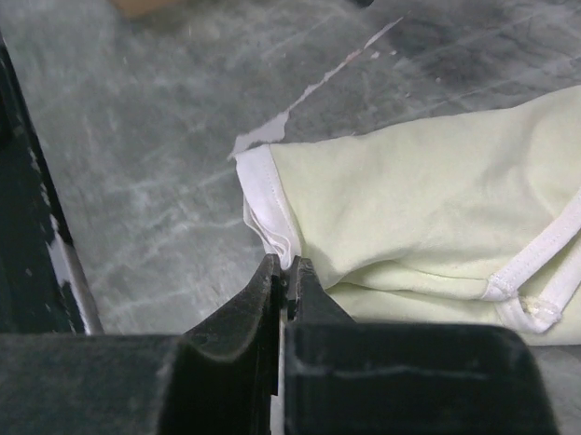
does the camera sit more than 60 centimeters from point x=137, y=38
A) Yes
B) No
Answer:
B) No
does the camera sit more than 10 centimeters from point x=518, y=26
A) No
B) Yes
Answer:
B) Yes
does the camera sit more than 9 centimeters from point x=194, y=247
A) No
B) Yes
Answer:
B) Yes
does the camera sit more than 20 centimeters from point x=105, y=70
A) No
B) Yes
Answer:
B) Yes
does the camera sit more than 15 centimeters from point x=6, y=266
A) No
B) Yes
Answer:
B) Yes
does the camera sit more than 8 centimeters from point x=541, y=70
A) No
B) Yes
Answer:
B) Yes
